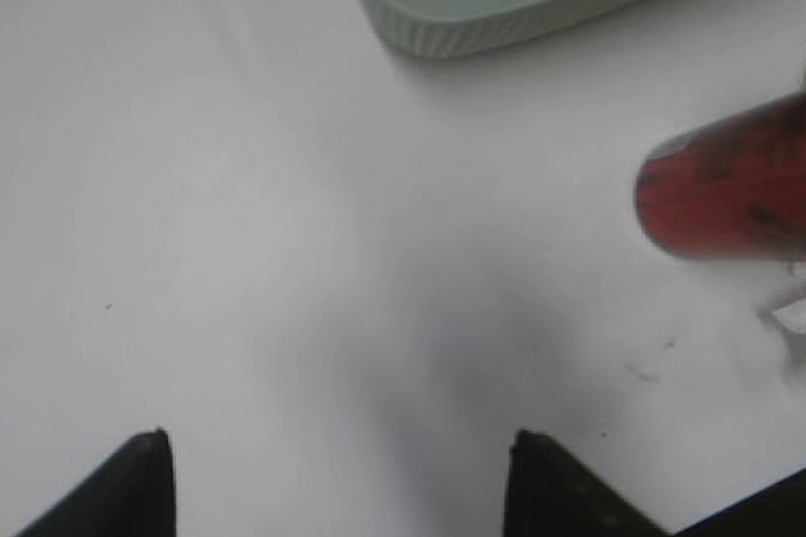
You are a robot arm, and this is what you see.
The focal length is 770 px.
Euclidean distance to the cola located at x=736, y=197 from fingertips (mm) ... 199
